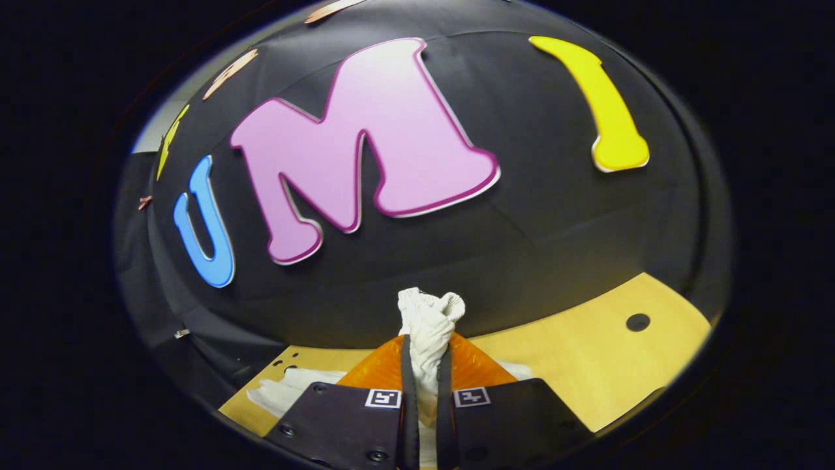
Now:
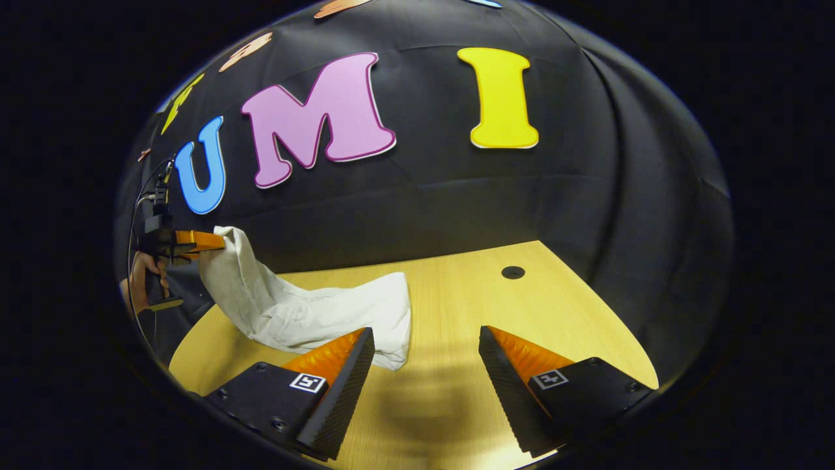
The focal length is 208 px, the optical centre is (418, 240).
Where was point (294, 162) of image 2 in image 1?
[324, 222]
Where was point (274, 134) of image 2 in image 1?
[282, 177]
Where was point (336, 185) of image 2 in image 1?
[405, 254]
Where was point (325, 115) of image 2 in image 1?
[362, 133]
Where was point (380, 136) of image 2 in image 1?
[472, 163]
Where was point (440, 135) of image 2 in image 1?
[557, 156]
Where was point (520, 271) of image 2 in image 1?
[646, 319]
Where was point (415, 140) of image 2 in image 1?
[524, 168]
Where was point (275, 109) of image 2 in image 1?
[277, 135]
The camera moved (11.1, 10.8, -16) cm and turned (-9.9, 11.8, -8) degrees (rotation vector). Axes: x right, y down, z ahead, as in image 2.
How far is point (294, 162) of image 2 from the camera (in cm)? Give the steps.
In image 1: (324, 222)
Lens distortion: too large to triangulate
Depth ≈ 38.4 cm
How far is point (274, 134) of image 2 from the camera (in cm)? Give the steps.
In image 1: (282, 177)
Lens distortion: too large to triangulate
Depth ≈ 33.5 cm
